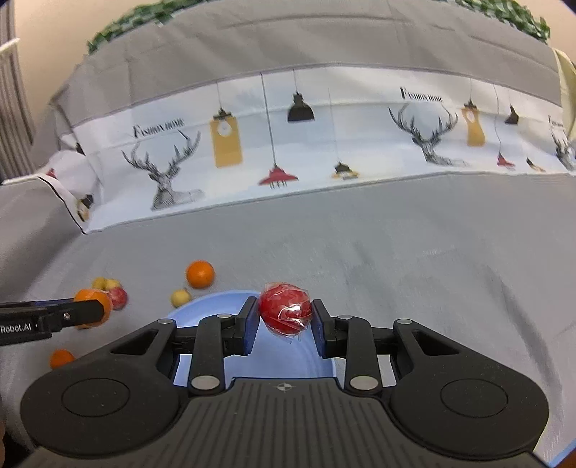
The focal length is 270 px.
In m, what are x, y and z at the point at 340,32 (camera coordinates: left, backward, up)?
(-0.121, -0.450, 0.458)

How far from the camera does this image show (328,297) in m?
0.305

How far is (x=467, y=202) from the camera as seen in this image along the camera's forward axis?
40.7 centimetres

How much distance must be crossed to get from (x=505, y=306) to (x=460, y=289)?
6.8 centimetres

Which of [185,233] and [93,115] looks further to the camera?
[93,115]

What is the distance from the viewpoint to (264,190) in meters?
0.522

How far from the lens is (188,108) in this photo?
20.56 inches

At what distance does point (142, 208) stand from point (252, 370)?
0.449 m

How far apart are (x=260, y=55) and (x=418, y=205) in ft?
1.445

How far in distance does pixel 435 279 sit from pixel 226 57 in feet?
1.886

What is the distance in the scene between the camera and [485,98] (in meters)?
0.483

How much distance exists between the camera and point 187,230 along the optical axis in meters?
0.450

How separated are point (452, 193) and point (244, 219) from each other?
0.387 meters

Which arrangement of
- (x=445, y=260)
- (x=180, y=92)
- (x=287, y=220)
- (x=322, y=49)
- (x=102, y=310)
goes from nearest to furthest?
(x=102, y=310) → (x=445, y=260) → (x=287, y=220) → (x=322, y=49) → (x=180, y=92)

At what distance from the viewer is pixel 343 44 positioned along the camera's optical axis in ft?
1.514

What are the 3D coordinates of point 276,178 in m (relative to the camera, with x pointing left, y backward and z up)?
(0.017, -0.544, 0.129)

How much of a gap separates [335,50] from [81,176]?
0.641 meters

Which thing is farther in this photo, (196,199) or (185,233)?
(196,199)

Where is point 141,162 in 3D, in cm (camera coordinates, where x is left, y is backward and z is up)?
(33.6, -54.8, 18.5)

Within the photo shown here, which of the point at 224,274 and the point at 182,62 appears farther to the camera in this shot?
the point at 182,62

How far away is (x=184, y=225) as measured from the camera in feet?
1.515

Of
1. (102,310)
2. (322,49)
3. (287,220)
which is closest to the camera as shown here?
(102,310)

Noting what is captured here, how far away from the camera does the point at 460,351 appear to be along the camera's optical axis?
0.063 m
